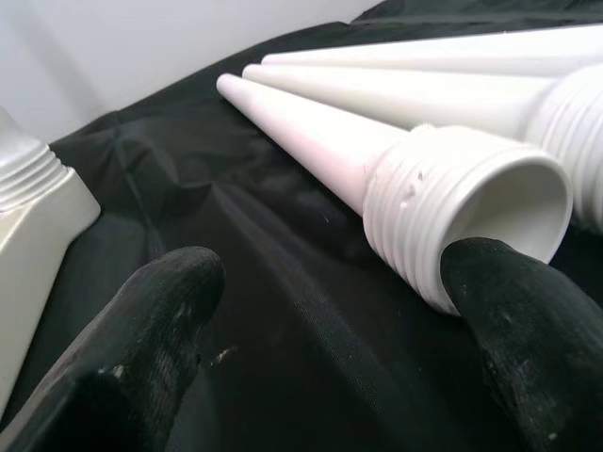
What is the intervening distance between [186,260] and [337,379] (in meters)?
0.062

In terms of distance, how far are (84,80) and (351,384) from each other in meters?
0.451

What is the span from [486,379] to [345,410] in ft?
0.150

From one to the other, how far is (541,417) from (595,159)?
7.2 cm

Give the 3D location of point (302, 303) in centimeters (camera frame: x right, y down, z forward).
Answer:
(0.1, 3.2, 14.8)

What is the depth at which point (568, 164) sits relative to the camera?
0.106 meters

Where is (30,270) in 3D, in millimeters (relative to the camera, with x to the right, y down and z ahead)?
(-162, 30, 228)

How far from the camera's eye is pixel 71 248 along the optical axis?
0.277 meters

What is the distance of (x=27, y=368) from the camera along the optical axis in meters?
0.188

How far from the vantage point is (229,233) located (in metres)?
0.209

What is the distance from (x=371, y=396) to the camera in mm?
108

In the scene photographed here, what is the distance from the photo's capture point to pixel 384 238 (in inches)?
4.52

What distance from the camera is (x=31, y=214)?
248 mm

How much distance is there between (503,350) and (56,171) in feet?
0.994

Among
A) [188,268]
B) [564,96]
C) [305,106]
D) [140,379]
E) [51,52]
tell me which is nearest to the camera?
[140,379]

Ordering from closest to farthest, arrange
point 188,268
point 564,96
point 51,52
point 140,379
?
point 140,379
point 188,268
point 564,96
point 51,52

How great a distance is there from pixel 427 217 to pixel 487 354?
36 millimetres

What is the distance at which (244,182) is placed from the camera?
0.256 m

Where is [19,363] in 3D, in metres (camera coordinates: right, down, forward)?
(-0.138, 0.070, 0.187)

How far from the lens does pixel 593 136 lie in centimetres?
10.1

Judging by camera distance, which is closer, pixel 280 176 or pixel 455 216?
pixel 455 216

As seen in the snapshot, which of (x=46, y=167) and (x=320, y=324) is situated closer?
(x=320, y=324)

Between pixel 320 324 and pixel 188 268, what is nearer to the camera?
pixel 188 268
